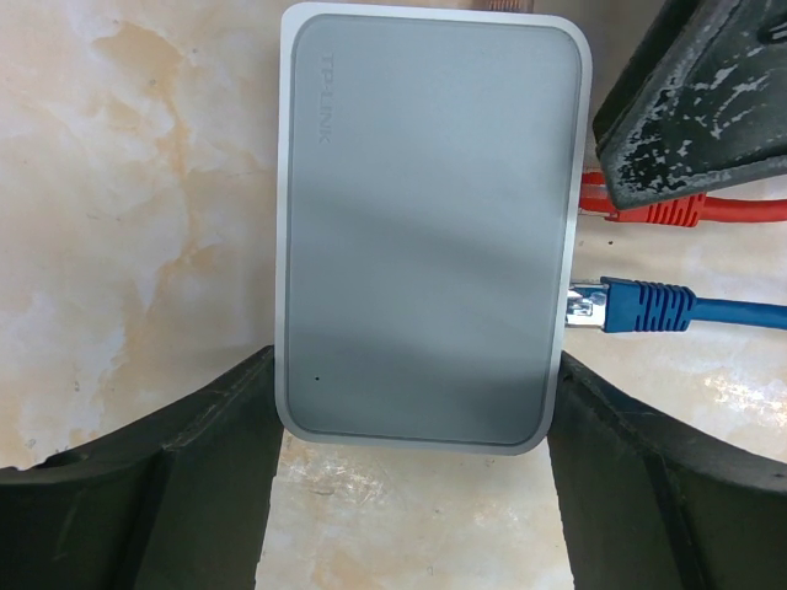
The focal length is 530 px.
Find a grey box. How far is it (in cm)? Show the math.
Pixel: (423, 234)
Opposite edges: (277, 222), (573, 236)
Span in pixels = sqrt((573 - 277)^2 + (236 - 222)^2) = 296 px
True span: about 6.9 cm
Depth = focal length * true span / span in pixels = 530 * 6.9 / 296 = 12.4 cm
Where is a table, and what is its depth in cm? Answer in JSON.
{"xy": [67, 184], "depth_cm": 13.9}
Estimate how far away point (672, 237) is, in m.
0.16
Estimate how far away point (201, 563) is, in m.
0.09
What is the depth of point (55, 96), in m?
0.14
